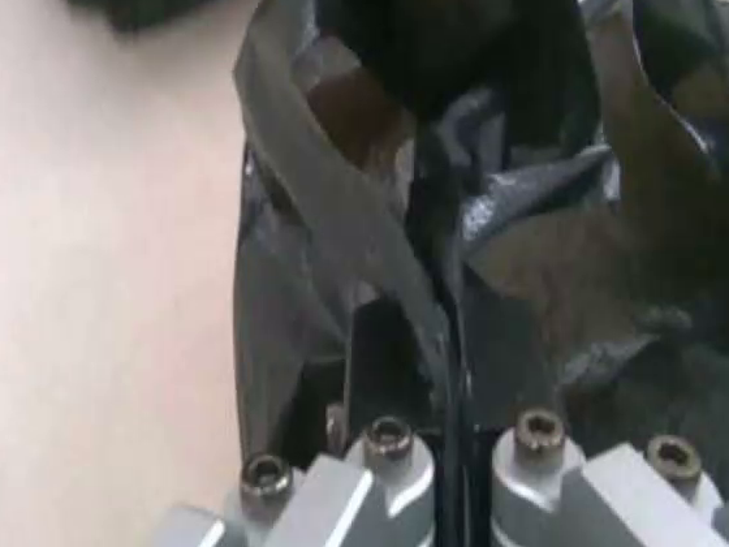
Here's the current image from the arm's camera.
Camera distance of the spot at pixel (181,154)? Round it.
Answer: 44 centimeters
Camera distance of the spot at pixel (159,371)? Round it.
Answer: 50 centimeters
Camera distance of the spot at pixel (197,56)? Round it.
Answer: 42 centimeters
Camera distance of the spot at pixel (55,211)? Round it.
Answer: 41 centimeters
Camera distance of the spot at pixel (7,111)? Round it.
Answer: 38 centimeters
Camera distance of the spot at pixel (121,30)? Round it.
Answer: 36 centimeters
